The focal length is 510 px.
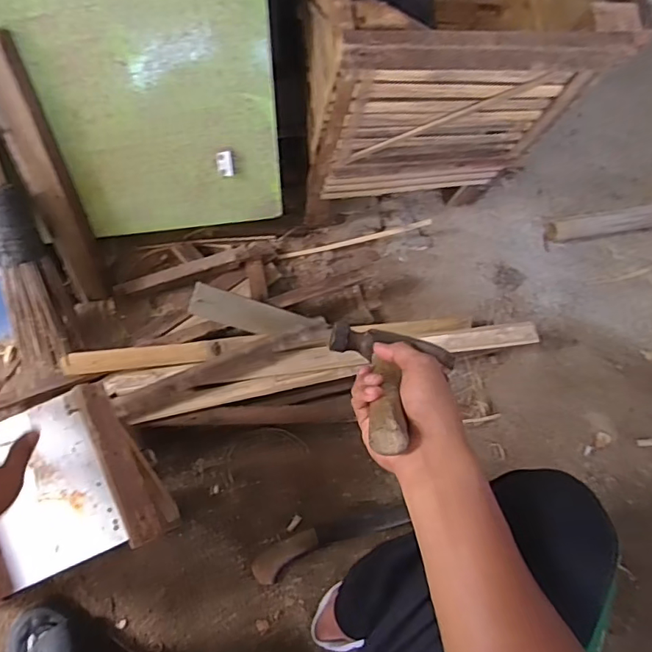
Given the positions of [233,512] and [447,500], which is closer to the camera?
[447,500]

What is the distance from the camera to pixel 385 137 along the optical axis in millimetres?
761

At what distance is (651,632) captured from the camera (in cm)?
82.6

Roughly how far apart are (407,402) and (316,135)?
1.690 ft

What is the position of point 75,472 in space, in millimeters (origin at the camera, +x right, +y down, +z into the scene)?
(-273, 160, 519)

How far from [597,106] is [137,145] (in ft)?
2.801

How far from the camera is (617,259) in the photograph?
1013 mm

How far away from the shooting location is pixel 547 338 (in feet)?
3.111

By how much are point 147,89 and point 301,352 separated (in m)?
0.443

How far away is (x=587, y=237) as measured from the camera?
100.1cm

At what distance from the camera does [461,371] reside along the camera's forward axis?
0.912m

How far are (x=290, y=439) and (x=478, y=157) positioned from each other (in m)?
0.525

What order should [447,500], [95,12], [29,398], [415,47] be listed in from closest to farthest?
1. [447,500]
2. [415,47]
3. [95,12]
4. [29,398]

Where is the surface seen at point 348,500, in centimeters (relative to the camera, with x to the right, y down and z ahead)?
(3.6, 29.1, 82.7)

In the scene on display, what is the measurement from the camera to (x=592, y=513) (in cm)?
41.8

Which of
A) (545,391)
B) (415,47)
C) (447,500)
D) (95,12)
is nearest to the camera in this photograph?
(447,500)

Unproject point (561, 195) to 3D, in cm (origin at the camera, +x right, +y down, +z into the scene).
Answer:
(42.4, -23.1, 102.4)

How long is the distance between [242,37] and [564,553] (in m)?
0.724

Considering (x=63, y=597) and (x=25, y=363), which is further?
(x=25, y=363)

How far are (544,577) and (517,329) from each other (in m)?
0.516

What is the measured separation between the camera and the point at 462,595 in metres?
0.347

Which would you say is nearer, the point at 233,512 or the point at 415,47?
the point at 415,47

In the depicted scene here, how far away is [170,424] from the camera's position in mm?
798
